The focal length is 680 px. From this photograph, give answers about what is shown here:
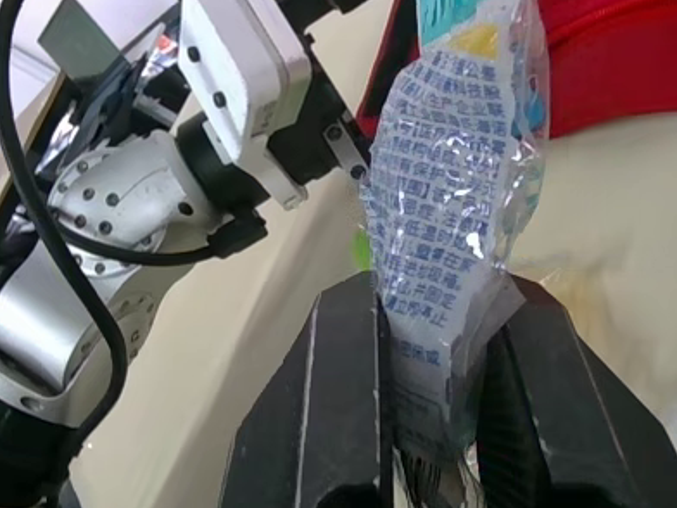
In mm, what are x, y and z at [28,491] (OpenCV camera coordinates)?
(-131, 100, 286)

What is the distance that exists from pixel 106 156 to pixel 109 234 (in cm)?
3.3

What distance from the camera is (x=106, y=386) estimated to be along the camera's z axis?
0.948 feet

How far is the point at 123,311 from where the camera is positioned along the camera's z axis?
280 millimetres

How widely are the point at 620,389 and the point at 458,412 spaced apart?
0.02 m

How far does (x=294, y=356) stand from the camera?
69 millimetres

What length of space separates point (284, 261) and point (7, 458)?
0.529 feet

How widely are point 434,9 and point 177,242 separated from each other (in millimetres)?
198

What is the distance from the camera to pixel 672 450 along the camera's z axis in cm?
6.2

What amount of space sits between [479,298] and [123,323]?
0.24 metres

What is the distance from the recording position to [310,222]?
36.2 centimetres

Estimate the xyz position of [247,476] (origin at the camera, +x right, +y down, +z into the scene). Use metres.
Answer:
(-0.008, 0.020, 0.060)

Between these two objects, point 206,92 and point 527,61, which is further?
point 206,92

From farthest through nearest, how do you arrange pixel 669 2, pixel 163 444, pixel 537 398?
pixel 163 444
pixel 669 2
pixel 537 398

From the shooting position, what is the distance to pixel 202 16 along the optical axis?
0.692ft

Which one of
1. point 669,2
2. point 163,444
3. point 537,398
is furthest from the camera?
point 163,444

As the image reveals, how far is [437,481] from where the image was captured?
0.07 m

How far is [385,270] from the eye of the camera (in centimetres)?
7.6

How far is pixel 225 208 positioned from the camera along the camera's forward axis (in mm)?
285

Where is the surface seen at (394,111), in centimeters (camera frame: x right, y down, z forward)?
(0.7, -1.7, 8.2)

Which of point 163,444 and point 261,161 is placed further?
point 163,444

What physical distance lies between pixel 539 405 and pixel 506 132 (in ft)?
0.10
